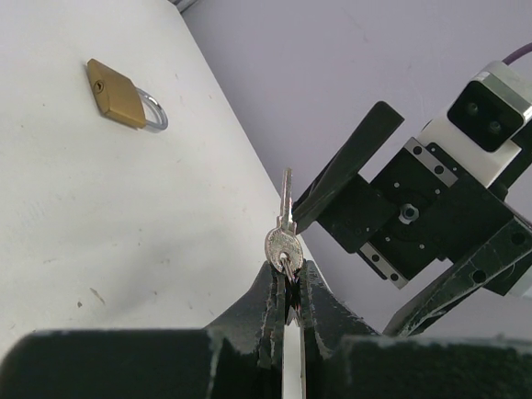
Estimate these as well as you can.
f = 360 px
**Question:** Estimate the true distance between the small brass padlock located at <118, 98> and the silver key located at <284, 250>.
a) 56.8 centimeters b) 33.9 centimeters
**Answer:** b)

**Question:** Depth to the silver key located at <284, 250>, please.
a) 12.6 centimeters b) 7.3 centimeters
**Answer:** a)

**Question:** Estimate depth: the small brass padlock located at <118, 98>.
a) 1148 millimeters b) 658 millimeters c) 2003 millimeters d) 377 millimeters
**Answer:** d)

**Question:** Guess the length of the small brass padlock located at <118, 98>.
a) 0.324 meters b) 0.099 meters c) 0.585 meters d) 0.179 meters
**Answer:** b)

